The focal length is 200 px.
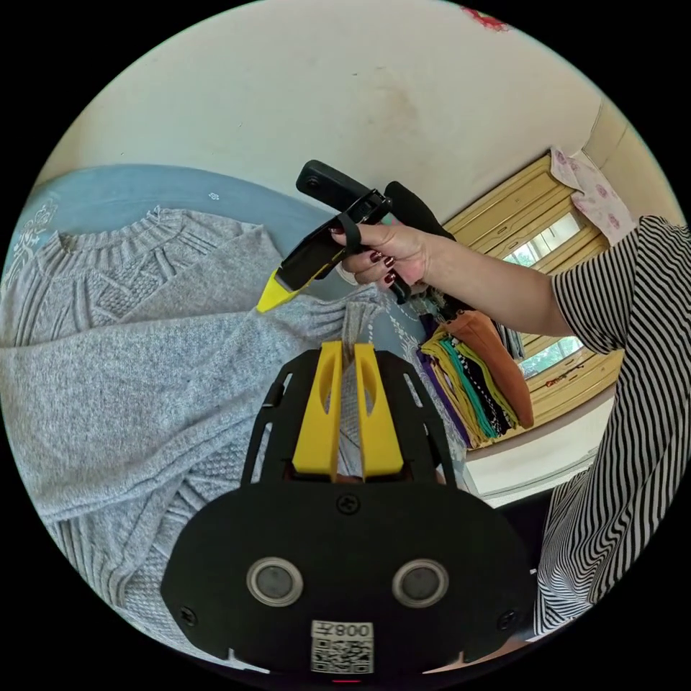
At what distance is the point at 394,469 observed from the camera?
6.1cm

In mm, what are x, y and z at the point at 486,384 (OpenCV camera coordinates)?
(429, 103, 533)

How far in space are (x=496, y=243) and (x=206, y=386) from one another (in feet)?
6.200

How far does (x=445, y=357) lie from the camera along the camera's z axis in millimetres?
584

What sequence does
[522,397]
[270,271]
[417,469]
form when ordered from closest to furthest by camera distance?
[417,469] < [270,271] < [522,397]

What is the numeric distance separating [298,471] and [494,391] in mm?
665

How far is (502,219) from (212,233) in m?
1.915

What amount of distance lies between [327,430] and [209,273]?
0.859 feet

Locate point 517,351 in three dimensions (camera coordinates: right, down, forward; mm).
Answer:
(842, 2, 787)

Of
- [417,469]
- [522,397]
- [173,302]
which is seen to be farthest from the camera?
[522,397]

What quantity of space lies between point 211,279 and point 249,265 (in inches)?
2.91

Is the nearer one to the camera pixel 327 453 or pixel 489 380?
pixel 327 453

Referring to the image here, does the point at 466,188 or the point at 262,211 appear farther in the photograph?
the point at 466,188

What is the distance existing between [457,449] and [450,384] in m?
0.200

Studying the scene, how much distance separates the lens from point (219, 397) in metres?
0.167

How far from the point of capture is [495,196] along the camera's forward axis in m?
1.116

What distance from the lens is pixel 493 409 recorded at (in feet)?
1.754

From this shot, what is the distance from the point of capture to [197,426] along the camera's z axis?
5.67 inches

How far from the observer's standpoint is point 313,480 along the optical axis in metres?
0.061

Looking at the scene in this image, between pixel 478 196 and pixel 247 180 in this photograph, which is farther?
pixel 478 196

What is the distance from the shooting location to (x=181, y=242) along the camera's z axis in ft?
0.653

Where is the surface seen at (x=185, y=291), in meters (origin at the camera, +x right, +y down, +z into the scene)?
(-0.190, -0.070, 0.185)

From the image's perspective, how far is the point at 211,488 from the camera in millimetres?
128
